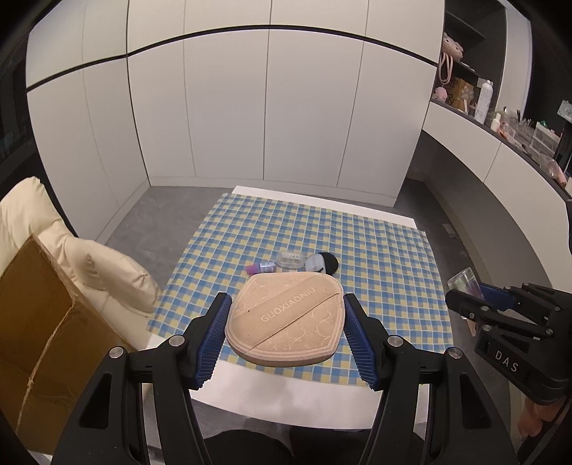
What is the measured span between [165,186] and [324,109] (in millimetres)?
1216

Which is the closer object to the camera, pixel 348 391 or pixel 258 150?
pixel 348 391

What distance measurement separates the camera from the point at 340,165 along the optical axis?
1.245 meters

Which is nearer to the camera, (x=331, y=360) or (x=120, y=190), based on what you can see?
(x=331, y=360)

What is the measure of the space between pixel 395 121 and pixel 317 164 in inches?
21.49

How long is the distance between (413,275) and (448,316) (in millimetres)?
131

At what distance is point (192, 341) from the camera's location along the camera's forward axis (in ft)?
0.238

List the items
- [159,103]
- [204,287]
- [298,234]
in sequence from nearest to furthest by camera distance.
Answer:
[204,287] → [298,234] → [159,103]

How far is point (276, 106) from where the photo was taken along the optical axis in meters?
1.017

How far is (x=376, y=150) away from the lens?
113.6 centimetres

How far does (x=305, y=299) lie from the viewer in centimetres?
11.1

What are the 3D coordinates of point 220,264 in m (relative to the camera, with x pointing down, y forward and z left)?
(0.045, 0.429, 0.129)

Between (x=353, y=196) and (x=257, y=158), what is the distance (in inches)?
26.46

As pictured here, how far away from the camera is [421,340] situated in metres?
0.327

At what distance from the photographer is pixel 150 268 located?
0.943m

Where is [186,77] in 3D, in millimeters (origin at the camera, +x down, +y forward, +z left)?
(-918, 877, 548)

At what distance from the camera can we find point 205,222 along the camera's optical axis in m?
0.510

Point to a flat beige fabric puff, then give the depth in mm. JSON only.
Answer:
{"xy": [286, 320], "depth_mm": 104}
